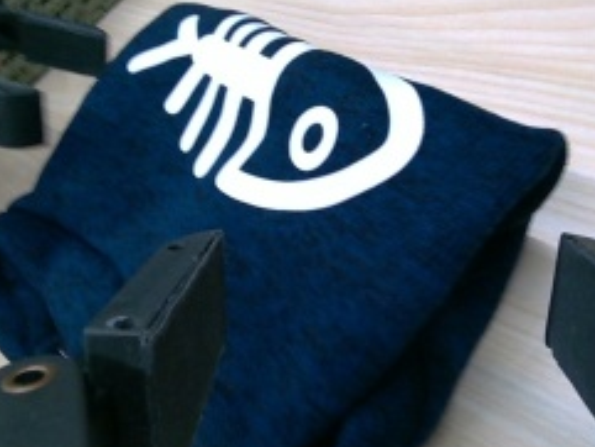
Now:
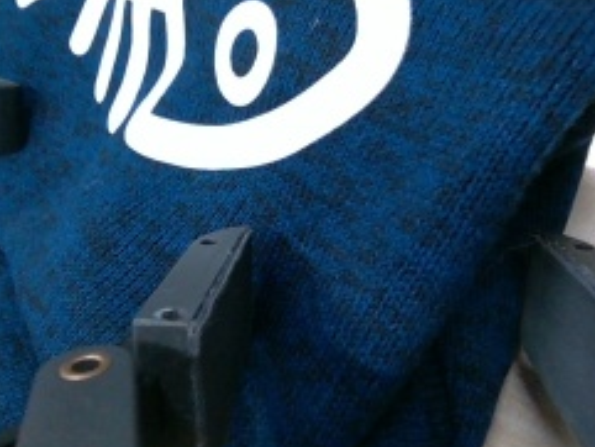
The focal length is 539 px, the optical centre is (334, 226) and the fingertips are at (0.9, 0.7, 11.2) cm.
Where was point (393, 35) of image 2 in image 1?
[412, 140]
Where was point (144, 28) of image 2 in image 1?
[234, 108]
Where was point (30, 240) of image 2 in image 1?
[137, 249]
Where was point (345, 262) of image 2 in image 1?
[369, 273]
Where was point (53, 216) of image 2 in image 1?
[151, 232]
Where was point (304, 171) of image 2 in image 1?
[342, 214]
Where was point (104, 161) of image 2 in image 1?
[200, 198]
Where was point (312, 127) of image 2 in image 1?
[351, 188]
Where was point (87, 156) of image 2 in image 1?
[177, 191]
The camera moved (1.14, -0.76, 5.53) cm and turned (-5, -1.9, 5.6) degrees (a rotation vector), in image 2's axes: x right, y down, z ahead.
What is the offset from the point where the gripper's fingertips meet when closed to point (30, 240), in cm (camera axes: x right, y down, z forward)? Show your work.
Match in image 1: (137, 249)
Lens distortion: small
Without the rotation = (137, 249) rotated by (5, 1.9, -5.6) degrees = (158, 220)
Parallax in x = 158 - 30 = 128 px
Pixels from centre = 158 - 334 = -176 px
Depth = (focal length * move right - pixels from centre * move ahead) / parallax = (539 * 1.14 - (-176) * 5.53) / 128 = (614.46 - (-973.28)) / 128 = 1587.74 / 128 = 12.4 cm
Right of the camera = (x - centre x) * depth / focal length = (30 - 334) * 12.4 / 539 = -7.0 cm
Down from the camera = (y - centre y) * depth / focal length = (240 - 226) * 12.4 / 539 = 0.3 cm
From the fingertips = (right, down, depth) - fingertips = (-7.0, 0.3, 12.4) - (0.9, 0.7, 11.2) = (-7.9, -0.4, 1.2) cm
Between the fingers? no
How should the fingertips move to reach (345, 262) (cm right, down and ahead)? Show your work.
Match in image 1: (369, 273)
Lens distortion: small
Without the rotation = (369, 273) rotated by (5, 1.9, -5.6) degrees = (389, 221)
Parallax in x = 389 - 345 = 44 px
Pixels from centre = 389 - 334 = 55 px
Depth = (focal length * move right - pixels from centre * move ahead) / parallax = (539 * 1.14 - 55 * 5.53) / 44 = (614.46 - 304.15) / 44 = 310.31 / 44 = 7.1 cm
Right of the camera = (x - centre x) * depth / focal length = (345 - 334) * 7.1 / 539 = 0.1 cm
Down from the camera = (y - centre y) * depth / focal length = (262 - 226) * 7.1 / 539 = 0.5 cm
From the fingertips = (right, down, depth) - fingertips = (0.1, 0.5, 7.1) - (0.9, 0.7, 11.2) = (-0.8, -0.2, -4.1) cm
Between the fingers? maybe
